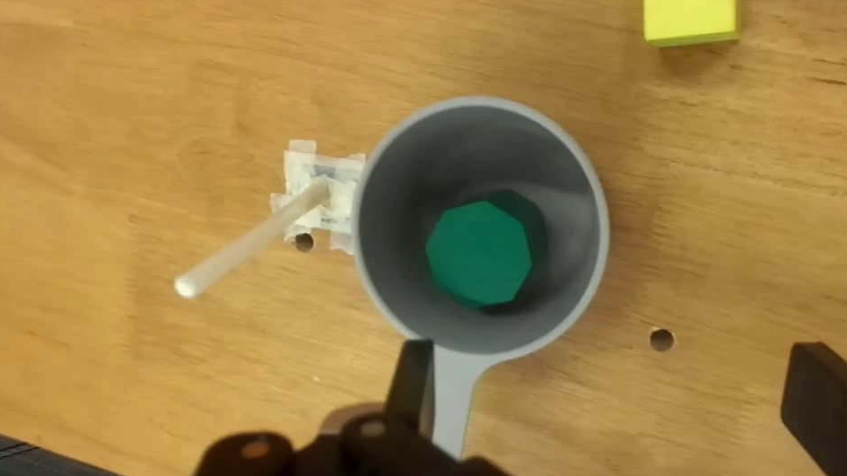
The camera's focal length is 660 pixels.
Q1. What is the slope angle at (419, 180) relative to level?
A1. 75°

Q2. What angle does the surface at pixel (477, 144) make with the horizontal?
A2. 65°

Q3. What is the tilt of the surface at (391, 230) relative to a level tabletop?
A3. 82°

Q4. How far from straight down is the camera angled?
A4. 21°

